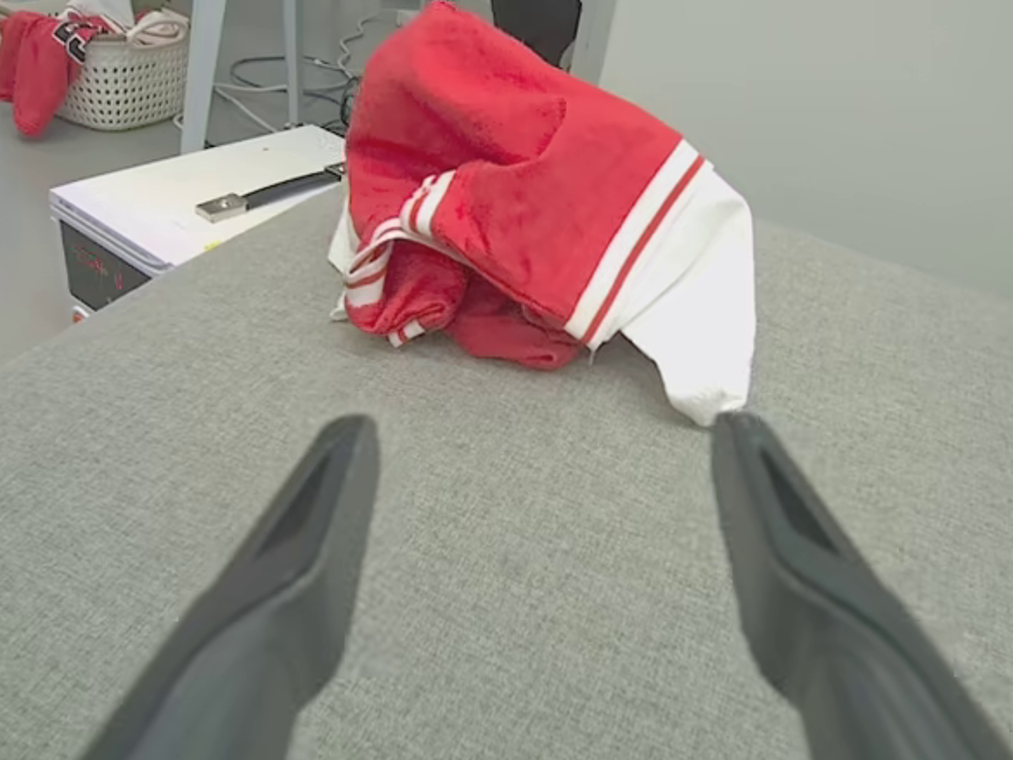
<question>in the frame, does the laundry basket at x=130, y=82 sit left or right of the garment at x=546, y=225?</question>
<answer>Left</answer>
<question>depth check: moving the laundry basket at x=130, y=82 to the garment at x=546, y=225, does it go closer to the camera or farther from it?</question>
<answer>Closer</answer>
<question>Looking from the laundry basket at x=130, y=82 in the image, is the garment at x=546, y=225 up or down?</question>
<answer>Down</answer>
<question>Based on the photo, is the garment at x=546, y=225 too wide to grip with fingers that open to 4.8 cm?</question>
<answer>Yes</answer>
